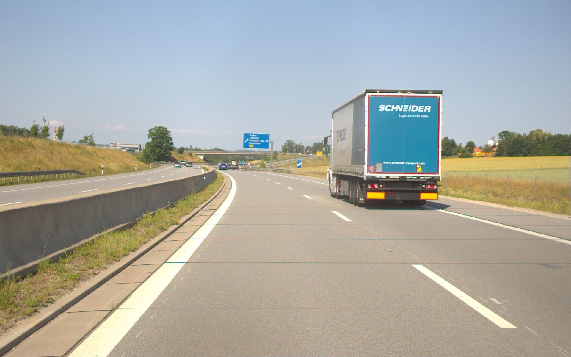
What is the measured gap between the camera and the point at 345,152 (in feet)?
147

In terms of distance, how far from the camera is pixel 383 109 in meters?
32.2

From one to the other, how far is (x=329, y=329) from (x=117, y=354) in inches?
85.6

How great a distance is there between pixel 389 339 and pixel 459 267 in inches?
254

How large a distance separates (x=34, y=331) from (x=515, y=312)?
485cm

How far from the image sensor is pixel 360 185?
1524 inches

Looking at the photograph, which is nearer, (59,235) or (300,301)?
(300,301)

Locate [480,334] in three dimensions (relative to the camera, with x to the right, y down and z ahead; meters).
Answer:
(1.79, 1.45, 9.29)

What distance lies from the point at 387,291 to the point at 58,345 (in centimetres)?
466

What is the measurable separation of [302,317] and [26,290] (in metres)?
3.31

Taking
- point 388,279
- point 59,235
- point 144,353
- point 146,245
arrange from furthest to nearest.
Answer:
point 146,245 > point 59,235 > point 388,279 > point 144,353

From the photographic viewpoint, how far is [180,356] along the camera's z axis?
8077 millimetres

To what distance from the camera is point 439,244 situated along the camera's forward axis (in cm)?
1926

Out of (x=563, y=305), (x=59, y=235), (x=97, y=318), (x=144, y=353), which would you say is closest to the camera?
(x=144, y=353)

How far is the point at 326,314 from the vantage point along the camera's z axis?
33.7 ft

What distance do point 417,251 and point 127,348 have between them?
32.4 feet

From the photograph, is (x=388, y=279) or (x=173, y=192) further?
(x=173, y=192)

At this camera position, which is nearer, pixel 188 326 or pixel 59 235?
pixel 188 326

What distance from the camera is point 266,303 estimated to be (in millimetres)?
11060

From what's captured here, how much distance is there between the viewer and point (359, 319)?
10.0m

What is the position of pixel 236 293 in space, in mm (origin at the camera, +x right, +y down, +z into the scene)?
(-550, 1382, 11975)

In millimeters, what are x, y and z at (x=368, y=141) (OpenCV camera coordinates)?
(2919, -1156, 35092)

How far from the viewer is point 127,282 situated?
1332 cm
